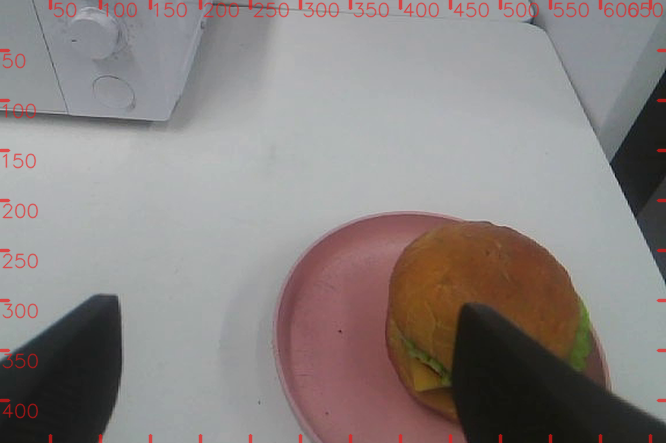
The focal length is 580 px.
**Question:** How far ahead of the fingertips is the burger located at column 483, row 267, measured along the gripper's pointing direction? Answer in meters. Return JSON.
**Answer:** {"value_m": 0.171}

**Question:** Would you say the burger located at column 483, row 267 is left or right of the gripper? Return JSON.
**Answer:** {"value": "right"}

